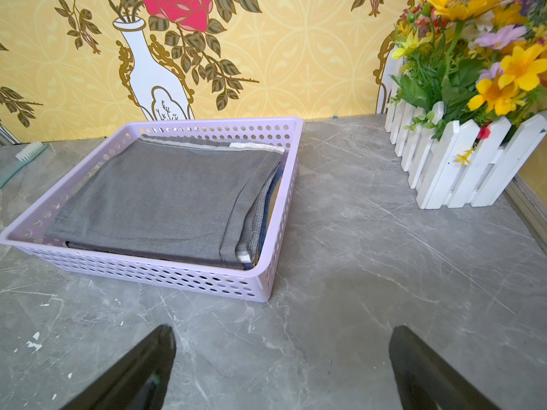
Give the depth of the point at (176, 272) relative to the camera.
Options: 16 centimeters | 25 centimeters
25 centimeters
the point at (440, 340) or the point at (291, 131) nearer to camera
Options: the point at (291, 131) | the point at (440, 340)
the point at (440, 340)
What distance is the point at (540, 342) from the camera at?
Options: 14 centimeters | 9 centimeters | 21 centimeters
21 centimeters
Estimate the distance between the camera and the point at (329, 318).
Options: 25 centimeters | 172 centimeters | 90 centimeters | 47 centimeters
25 centimeters
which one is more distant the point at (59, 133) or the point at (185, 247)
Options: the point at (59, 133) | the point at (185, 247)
the point at (59, 133)
